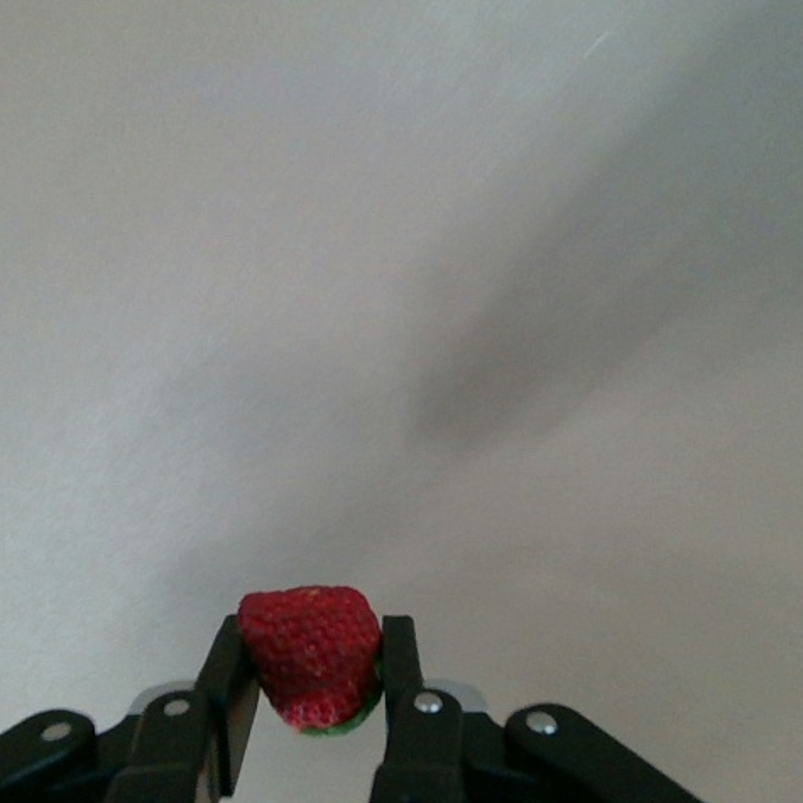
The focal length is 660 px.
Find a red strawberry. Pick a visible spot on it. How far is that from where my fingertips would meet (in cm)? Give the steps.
Where the fingertips would meet: at (319, 646), depth ≈ 16.4 cm
Red strawberry: at (311, 638), depth ≈ 14.5 cm
Ahead = object depth - fingertip depth = 14.5 - 16.4 = -1.9 cm
Right of the fingertips ≈ 0.0 cm
Down from the fingertips ≈ -0.9 cm
Straight-line distance = √(ahead² + right² + down²) = √((-1.9)² + 0.0² + (-0.9)²) = 2.1 cm
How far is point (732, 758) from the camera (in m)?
0.27
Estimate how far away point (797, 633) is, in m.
0.25
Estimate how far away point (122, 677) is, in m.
0.29
